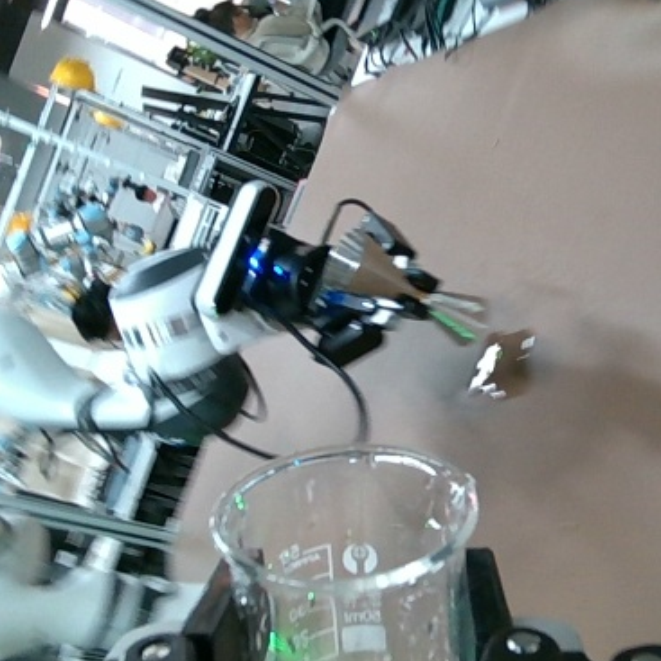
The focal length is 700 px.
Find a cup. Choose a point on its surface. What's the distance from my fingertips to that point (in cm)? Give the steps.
Where the fingertips would meet: at (360, 579), depth ≈ 16.4 cm
Cup: at (339, 543), depth ≈ 16.0 cm
Forward = object depth - fingertip depth = 16.0 - 16.4 = -0.4 cm
Right of the fingertips ≈ -0.4 cm
Down from the fingertips ≈ -1.0 cm
Straight-line distance = sqrt(forward^2 + right^2 + down^2) = sqrt((-0.4)^2 + (-0.4)^2 + (-1.0)^2) = 1.1 cm
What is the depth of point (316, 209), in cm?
149.1
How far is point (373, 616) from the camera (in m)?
0.12
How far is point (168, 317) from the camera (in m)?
0.54
